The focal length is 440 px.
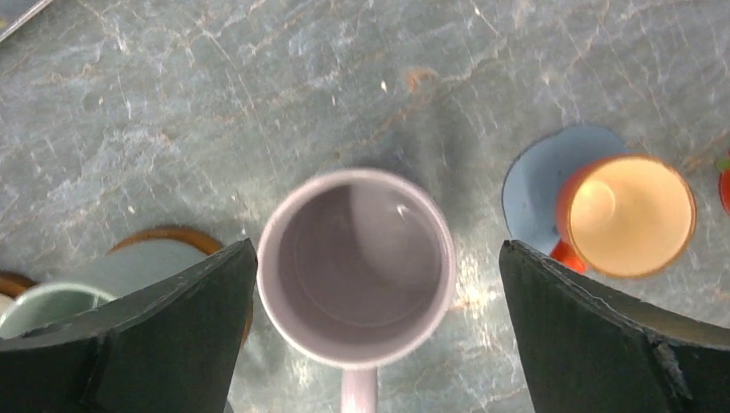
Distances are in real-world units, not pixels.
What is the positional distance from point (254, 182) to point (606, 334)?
0.806ft

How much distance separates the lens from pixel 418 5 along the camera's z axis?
0.265 metres

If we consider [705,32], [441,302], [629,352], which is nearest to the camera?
[629,352]

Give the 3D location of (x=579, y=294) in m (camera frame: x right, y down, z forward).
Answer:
(0.047, 0.019, 0.093)

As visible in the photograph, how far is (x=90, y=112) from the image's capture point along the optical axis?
0.295 meters

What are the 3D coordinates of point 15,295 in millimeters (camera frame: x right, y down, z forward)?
(-238, 61, 305)

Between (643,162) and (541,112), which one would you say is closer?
(643,162)

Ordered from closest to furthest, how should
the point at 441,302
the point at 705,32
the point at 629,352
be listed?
1. the point at 629,352
2. the point at 441,302
3. the point at 705,32

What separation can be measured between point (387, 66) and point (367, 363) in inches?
6.91

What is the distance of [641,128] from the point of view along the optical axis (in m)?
0.262

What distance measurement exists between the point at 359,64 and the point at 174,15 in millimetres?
123

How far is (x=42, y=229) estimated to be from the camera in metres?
0.310

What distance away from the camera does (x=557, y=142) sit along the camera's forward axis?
26.6 cm

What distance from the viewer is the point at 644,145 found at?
0.864ft

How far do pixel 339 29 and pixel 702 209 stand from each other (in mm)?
255

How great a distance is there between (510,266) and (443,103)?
0.160 metres

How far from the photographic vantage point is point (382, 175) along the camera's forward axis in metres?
0.204

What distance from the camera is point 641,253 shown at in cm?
22.2

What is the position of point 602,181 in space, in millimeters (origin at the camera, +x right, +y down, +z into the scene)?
(144, -15, 258)

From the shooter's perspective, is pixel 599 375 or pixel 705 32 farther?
pixel 705 32

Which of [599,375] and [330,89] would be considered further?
[330,89]

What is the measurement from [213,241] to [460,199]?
16.6 centimetres

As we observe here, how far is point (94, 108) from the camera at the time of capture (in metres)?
0.294
